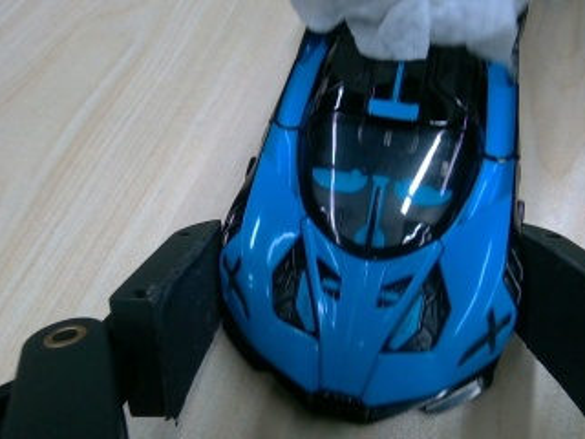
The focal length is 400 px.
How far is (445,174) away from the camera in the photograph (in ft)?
0.255

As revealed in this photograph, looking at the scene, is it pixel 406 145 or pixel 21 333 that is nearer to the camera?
pixel 406 145

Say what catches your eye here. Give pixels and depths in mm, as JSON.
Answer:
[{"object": "blue toy car", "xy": [379, 238], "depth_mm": 76}]

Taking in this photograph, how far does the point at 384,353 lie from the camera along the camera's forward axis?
7.1 cm

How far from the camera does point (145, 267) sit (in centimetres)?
7.4

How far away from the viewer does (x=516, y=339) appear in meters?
0.094

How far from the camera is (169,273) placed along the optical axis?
0.071 meters

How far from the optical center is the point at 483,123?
0.266ft

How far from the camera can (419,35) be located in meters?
0.083

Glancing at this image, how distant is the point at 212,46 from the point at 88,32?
5.5 centimetres

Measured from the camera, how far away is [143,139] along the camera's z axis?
0.139m

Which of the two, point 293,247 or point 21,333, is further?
point 21,333

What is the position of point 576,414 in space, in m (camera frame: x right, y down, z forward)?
(0.066, 0.045, 0.086)

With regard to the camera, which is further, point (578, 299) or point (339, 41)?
point (339, 41)

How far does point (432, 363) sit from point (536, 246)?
0.031 metres

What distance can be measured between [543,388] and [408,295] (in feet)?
0.163

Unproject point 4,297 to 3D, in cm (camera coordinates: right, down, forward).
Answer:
(-8.2, 2.2, 12.0)

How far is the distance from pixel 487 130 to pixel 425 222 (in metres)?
0.025
